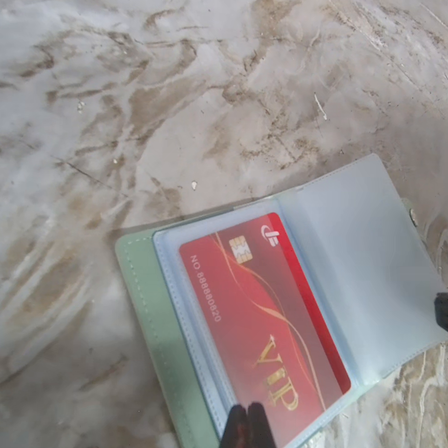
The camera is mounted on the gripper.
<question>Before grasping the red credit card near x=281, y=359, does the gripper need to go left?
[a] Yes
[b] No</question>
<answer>[b]</answer>
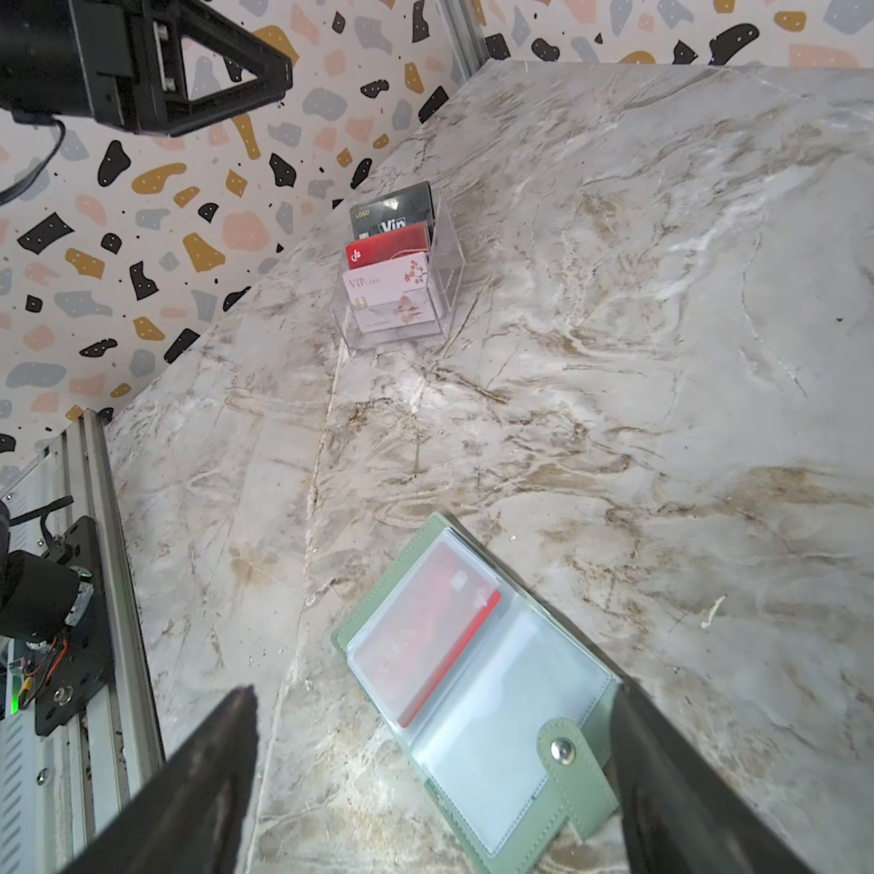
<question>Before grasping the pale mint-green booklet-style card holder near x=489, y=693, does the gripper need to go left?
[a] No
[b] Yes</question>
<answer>[a]</answer>
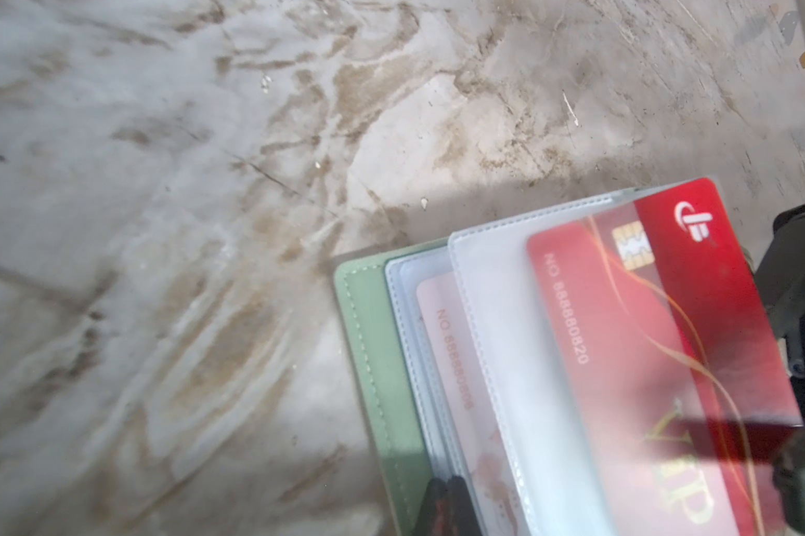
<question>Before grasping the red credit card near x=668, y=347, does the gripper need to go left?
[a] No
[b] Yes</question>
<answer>[a]</answer>
